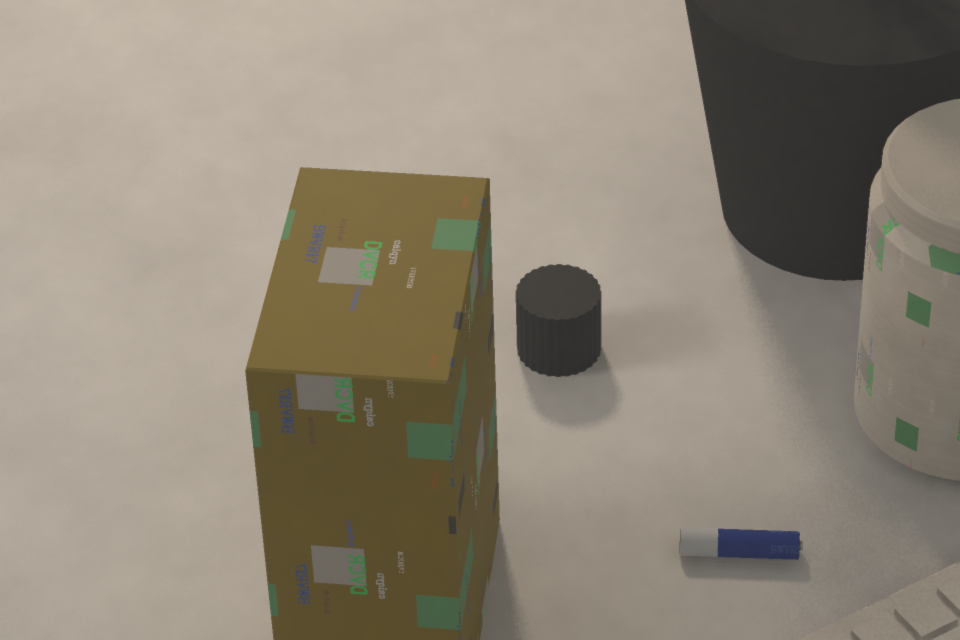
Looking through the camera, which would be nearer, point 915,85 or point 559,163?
point 915,85

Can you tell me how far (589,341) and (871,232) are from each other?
0.450 ft

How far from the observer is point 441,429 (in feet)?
3.098

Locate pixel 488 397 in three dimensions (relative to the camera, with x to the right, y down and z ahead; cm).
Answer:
(0.3, 2.7, 104.8)

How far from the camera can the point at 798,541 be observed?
109.1cm

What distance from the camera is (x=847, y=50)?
3.689 ft

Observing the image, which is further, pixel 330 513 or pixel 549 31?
pixel 549 31

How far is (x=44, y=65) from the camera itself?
4.395ft

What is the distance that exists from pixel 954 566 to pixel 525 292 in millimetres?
206

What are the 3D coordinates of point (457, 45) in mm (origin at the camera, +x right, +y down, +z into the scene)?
(-10, -124, 1343)

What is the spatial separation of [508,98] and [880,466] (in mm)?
274

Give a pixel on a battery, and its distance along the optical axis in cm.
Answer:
(740,543), 109.2 cm

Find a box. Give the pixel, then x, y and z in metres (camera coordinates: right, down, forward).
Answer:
[378, 409], at (-0.032, 0.028, 0.942)

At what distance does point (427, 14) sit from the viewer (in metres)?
1.362

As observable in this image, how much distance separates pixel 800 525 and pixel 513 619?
11.7 cm

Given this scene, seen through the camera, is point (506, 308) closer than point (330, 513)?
No

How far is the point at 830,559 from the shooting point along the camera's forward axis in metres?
1.098

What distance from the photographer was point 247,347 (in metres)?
1.194

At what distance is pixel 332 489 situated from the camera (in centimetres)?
96.8
